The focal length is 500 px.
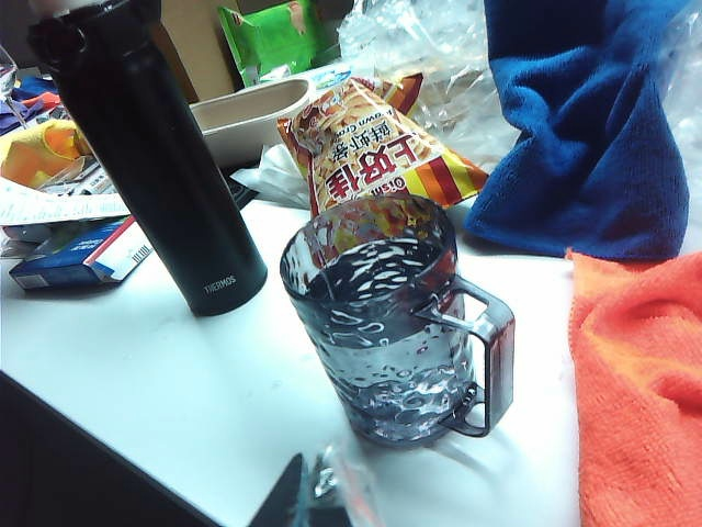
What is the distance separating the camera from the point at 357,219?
0.24 meters

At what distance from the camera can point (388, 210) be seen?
24.1 centimetres

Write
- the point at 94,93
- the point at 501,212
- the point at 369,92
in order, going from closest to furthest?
the point at 94,93
the point at 501,212
the point at 369,92

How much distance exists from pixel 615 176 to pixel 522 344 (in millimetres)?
116

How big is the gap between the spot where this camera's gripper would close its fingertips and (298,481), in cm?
0.9

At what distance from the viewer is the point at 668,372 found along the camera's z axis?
20.1cm

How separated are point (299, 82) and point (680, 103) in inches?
15.32

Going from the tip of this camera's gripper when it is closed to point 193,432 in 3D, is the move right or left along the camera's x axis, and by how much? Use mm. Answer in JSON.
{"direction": "left", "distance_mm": 83}

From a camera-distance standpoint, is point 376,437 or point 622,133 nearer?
point 376,437

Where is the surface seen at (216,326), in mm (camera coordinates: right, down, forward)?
(-100, 46, 353)

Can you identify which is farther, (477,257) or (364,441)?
(477,257)

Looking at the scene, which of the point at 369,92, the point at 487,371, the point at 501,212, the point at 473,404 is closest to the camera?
the point at 487,371

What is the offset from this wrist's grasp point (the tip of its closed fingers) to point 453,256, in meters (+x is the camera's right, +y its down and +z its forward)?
(0.047, -0.039, 0.103)

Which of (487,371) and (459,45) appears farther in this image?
(459,45)

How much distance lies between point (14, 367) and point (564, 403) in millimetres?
388

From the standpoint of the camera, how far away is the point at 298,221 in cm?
44.3

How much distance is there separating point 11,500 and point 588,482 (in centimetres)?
112.9

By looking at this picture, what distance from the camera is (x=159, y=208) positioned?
313mm

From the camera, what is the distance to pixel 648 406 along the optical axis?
189mm

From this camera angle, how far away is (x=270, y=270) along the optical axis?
0.39 m

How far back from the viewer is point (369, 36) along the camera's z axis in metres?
0.57

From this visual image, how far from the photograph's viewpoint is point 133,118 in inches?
11.02

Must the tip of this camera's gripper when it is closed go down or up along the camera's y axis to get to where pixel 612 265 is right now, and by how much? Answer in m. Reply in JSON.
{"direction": "up", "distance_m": 0.035}

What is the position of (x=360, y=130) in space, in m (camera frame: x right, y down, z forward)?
(0.002, -0.099, 0.376)

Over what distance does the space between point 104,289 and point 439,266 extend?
1.158 ft

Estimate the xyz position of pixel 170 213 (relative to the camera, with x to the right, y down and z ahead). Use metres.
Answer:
(-0.118, -0.031, 0.316)

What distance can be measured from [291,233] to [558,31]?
250 mm
